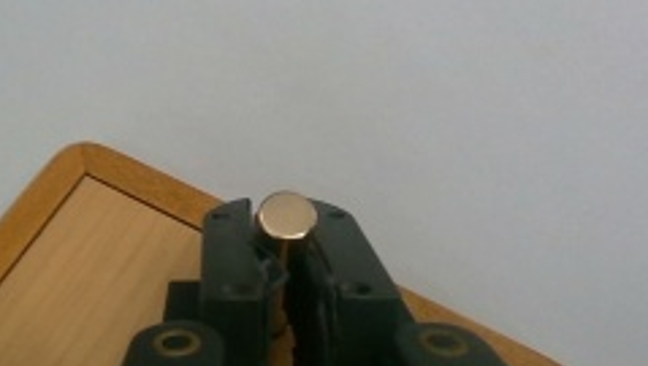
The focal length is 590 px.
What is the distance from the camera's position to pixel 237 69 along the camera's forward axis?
0.584ft

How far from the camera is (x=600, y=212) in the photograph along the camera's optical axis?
0.18m

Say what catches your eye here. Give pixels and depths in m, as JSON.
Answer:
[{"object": "wooden board", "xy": [44, 340], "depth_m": 0.109}, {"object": "small metal peg", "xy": [286, 218], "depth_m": 0.093}]

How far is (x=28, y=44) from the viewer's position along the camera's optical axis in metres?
0.17

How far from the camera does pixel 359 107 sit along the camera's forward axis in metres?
0.18

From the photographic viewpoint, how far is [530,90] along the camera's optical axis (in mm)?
197

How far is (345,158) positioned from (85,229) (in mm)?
75

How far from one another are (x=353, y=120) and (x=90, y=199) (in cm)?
8.1

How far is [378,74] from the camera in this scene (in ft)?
0.62

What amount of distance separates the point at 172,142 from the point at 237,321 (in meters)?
0.10

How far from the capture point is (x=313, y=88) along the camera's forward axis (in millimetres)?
180

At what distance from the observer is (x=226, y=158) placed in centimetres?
16.0

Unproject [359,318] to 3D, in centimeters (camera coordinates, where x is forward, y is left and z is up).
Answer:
(7.6, -0.4, -1.7)

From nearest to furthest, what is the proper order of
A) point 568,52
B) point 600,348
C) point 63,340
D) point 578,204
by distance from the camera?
point 63,340 → point 600,348 → point 578,204 → point 568,52

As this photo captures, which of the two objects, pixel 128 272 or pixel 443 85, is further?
pixel 443 85

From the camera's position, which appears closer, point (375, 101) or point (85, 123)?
point (85, 123)

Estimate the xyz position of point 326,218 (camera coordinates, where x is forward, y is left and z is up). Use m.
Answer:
(0.099, 0.000, -0.006)

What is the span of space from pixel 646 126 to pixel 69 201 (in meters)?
0.17
